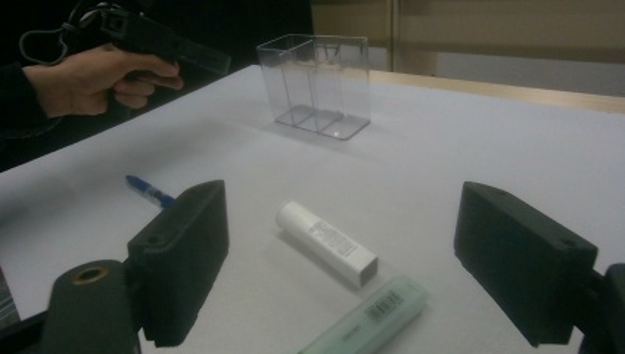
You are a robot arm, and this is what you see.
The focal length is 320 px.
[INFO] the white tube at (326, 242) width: 0.022 metres
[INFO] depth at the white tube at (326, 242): 0.227 metres
